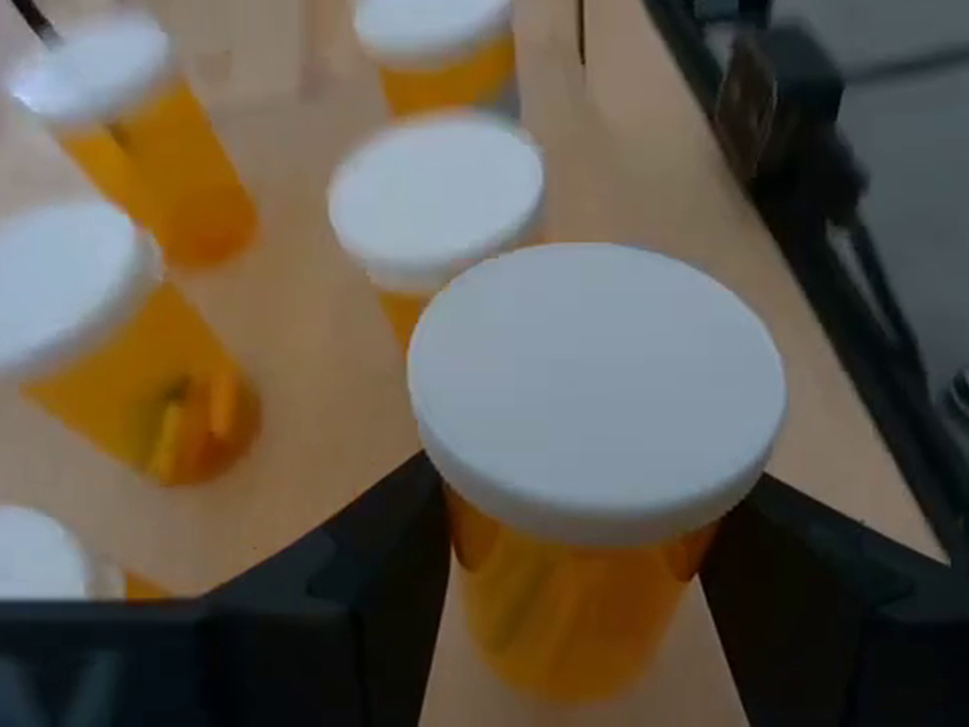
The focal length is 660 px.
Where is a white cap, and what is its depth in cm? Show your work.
Position in the image: (598, 370)
Edge pixels: (412, 395), (784, 395)
Size in pixels = 784 - 412 = 372 px
Real size ≈ 4.4 cm
Depth = focal length · real size / size in pixels = 660 · 4.4 / 372 = 7.8 cm
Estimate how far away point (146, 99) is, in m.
0.181
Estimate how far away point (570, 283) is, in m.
0.091
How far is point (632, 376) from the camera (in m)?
0.079
